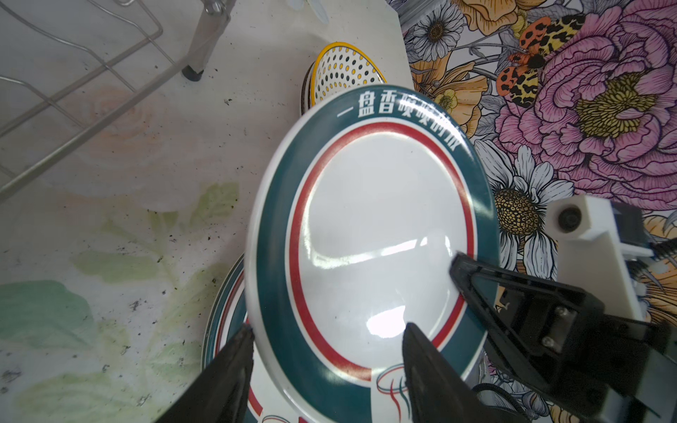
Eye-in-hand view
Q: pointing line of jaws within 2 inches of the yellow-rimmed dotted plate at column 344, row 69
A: no
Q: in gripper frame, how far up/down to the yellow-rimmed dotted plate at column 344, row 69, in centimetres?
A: Move the gripper 9.6 centimetres up.
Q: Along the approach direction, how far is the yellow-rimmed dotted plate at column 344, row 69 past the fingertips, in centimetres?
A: 29.7 centimetres or so.
